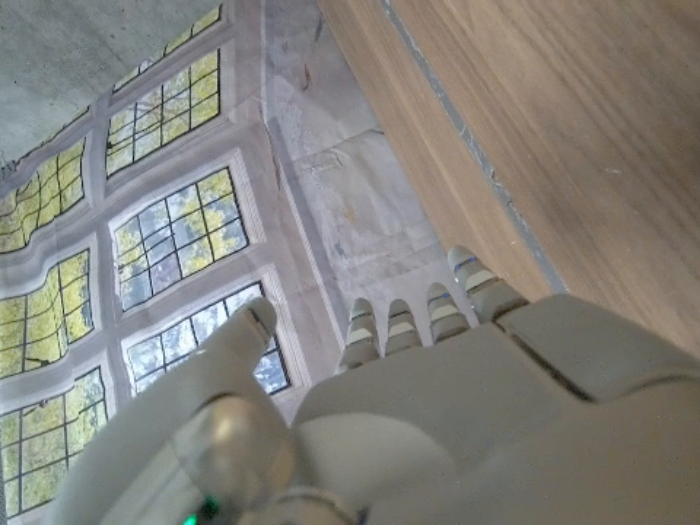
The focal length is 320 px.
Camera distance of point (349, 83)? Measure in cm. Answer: Estimated at 61.1 centimeters.
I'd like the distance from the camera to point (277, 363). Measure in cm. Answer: Somewhere near 53.8 centimeters.
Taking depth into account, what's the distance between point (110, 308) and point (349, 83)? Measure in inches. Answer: 24.1 inches
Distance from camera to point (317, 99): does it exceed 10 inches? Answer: yes
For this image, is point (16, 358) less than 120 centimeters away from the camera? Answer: yes
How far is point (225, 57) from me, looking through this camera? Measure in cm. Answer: Somewhere near 72.7 centimeters.
